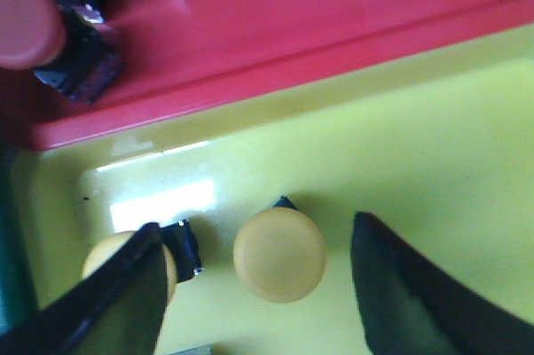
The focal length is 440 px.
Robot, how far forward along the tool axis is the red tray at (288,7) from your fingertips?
17.1 centimeters
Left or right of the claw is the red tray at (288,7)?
Right
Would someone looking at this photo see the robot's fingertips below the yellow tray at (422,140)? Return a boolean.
True
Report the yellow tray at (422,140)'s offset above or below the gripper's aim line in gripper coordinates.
2.1 centimeters down
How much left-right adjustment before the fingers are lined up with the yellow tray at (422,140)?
9.2 centimeters to the right
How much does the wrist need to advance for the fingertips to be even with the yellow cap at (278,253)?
4.8 centimeters
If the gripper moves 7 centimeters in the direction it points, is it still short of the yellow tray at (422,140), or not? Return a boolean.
True
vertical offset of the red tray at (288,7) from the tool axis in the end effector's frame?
4.9 centimeters up
